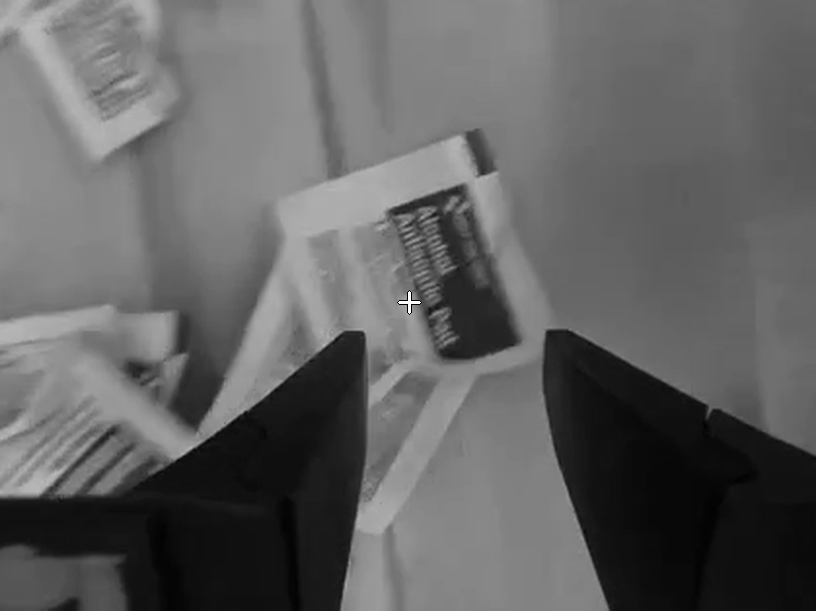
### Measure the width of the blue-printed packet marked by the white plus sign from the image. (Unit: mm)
53mm

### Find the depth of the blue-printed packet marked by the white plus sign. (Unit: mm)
148mm

